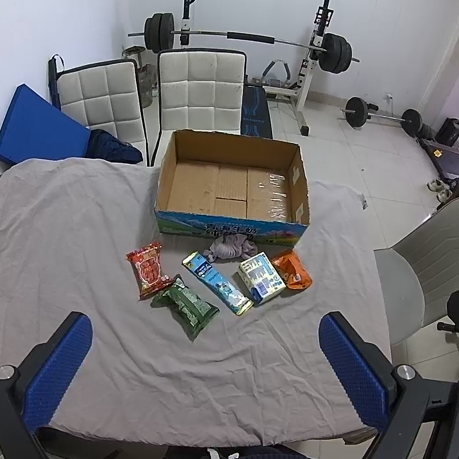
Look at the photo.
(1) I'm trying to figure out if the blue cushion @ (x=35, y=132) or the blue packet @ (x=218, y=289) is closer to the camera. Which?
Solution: the blue packet
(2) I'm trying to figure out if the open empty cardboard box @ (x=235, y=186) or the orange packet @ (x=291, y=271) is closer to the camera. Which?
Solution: the orange packet
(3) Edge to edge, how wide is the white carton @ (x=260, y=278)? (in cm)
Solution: 6.7 centimeters
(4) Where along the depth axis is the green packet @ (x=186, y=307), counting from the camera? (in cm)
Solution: 48.1 centimeters
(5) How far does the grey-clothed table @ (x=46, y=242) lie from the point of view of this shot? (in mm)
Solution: 544 millimeters
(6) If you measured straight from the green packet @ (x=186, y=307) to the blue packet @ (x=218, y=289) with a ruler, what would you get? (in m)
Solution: 0.073 meters
